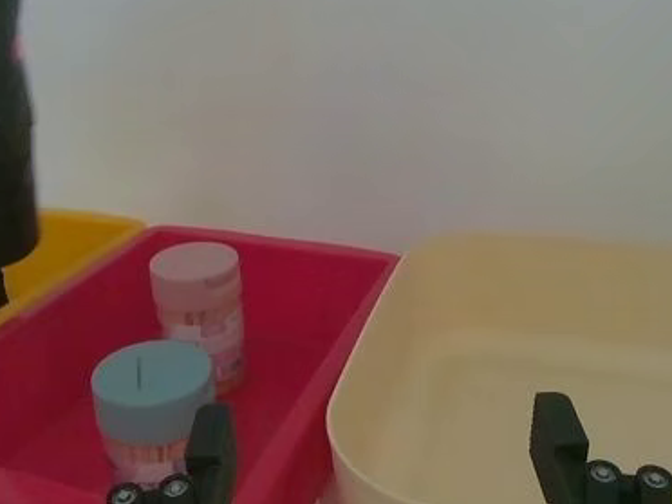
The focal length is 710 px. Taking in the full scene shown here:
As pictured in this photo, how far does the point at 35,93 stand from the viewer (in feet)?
1.930

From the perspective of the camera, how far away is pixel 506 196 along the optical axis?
48.5 centimetres

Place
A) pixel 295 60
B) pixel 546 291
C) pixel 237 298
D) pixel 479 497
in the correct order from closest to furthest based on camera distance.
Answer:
pixel 479 497 → pixel 237 298 → pixel 546 291 → pixel 295 60

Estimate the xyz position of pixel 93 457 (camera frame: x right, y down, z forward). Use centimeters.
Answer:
(-12.6, 10.7, 36.8)

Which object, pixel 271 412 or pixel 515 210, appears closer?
pixel 271 412

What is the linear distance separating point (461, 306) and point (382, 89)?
15.6 cm

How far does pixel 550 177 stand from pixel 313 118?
0.169 m

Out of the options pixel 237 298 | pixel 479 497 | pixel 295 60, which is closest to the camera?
pixel 479 497

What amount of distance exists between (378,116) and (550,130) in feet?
0.379

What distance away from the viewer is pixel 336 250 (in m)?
0.442

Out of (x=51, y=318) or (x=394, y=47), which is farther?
(x=394, y=47)

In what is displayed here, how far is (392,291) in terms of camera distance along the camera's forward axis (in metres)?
0.385

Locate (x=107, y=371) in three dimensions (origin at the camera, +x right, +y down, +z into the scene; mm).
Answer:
(-95, 50, 296)

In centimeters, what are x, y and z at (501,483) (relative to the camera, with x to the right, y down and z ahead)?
(8.5, 11.8, 35.8)

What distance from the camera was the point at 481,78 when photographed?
458 millimetres

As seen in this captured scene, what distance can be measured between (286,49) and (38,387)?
271 millimetres

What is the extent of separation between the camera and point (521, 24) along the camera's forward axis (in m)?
0.437

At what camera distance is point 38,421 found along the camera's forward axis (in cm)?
37.9

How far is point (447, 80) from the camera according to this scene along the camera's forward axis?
46.6 centimetres

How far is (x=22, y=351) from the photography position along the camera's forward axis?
0.363 meters

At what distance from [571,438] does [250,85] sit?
1.340ft

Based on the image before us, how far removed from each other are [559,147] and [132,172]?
33.3 cm
